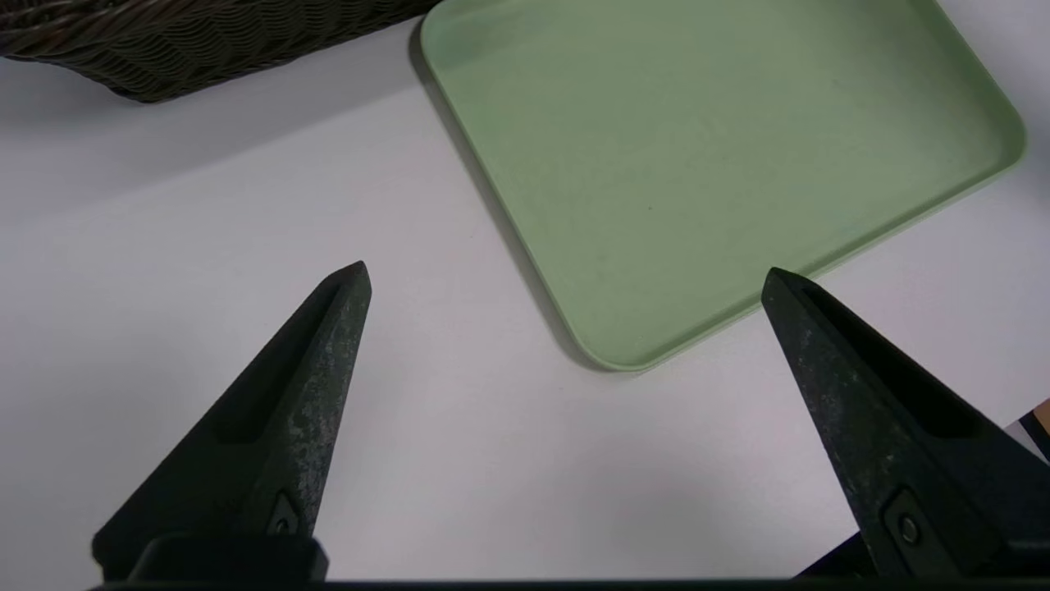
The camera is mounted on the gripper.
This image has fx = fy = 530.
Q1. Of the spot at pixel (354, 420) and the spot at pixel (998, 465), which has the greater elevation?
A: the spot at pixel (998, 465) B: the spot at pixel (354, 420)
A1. A

